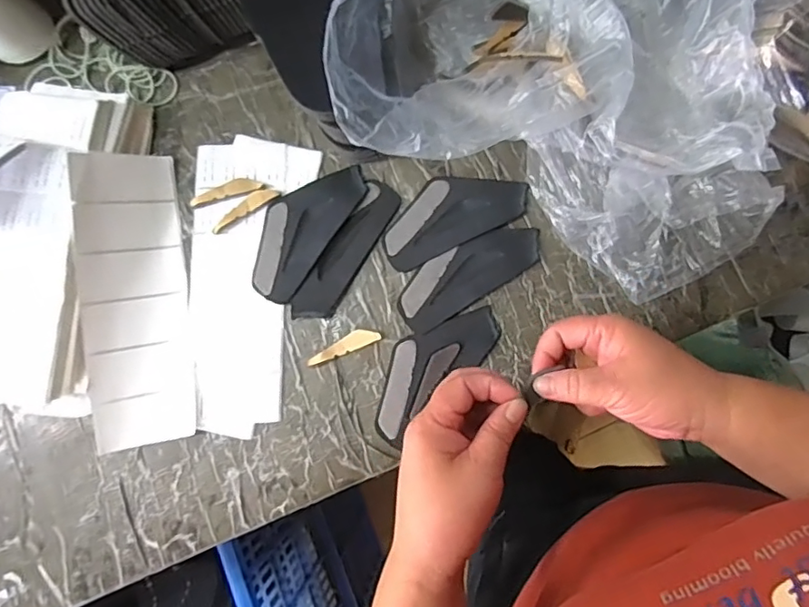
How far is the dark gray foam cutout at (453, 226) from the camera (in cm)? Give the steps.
Edges: (384, 253), (526, 185)
Actual size ≈ 14.7 cm
Apparent size = sqrt((526 - 384)^2 + (253 - 185)^2) = 157 px
Focal length ≈ 540 px
Depth = focal length * actual size / apparent size = 540 * 14.7 / 157 = 50.6 cm
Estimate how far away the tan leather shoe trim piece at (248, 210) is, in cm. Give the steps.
Edges: (212, 230), (278, 190)
Actual size ≈ 7.0 cm
Apparent size = sqrt((278 - 212)^2 + (230 - 190)^2) = 77 px
Depth = focal length * actual size / apparent size = 540 * 7.0 / 77 = 49.1 cm
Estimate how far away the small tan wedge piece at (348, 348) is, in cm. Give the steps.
Edges: (306, 364), (379, 332)
Actual size ≈ 7.2 cm
Apparent size = sqrt((379 - 306)^2 + (364 - 332)^2) = 80 px
Depth = focal length * actual size / apparent size = 540 * 7.2 / 80 = 48.6 cm
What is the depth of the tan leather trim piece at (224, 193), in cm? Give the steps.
Edges: (190, 204), (264, 183)
Actual size ≈ 7.1 cm
Apparent size = sqrt((264 - 190)^2 + (204 - 183)^2) = 77 px
Depth = focal length * actual size / apparent size = 540 * 7.1 / 77 = 49.8 cm
